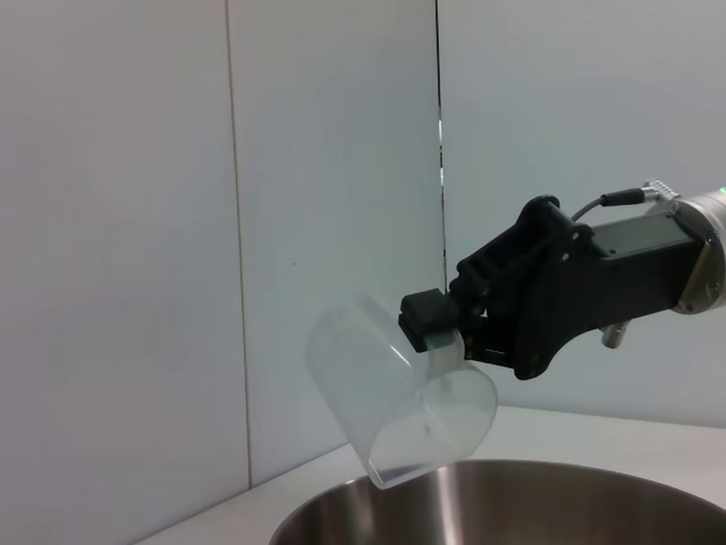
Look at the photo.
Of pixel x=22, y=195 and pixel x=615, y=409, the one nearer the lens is pixel x=22, y=195.
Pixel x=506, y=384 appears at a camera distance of 0.921 m.
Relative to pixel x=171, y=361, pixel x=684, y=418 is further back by 0.220 m.
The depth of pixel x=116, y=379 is 0.533 m.
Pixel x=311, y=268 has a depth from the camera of 0.722 m.
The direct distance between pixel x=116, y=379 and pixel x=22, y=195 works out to 0.153 m.
